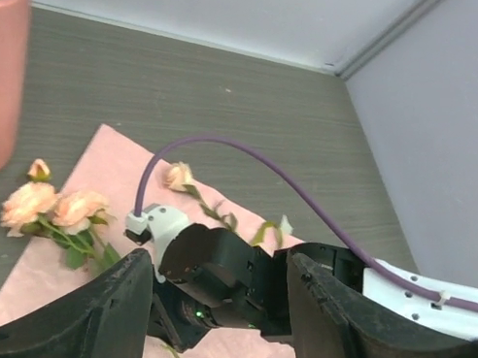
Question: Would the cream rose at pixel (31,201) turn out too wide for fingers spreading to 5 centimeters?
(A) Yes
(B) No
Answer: B

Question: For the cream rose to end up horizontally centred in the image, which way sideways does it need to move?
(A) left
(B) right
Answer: B

